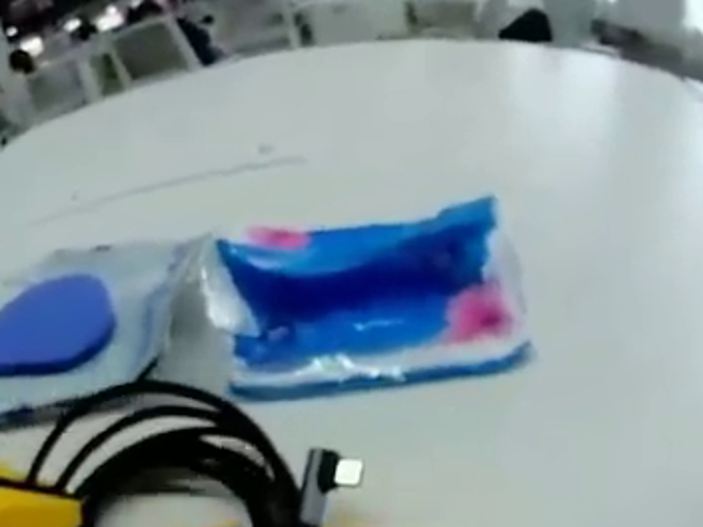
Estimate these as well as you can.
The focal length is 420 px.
How far from the camera would you say the surface at (228,168) is?
Answer: Around 0.345m
Give me the depth of the surface at (466,278).
Answer: Around 0.194m
Depth estimate for the surface at (64,330), please.
Answer: Around 0.188m
I'd like the distance from the camera to the surface at (608,242).
Answer: Around 0.233m
The surface at (528,240) and the surface at (332,412): which of them is farther from the lens?
Answer: The surface at (528,240)
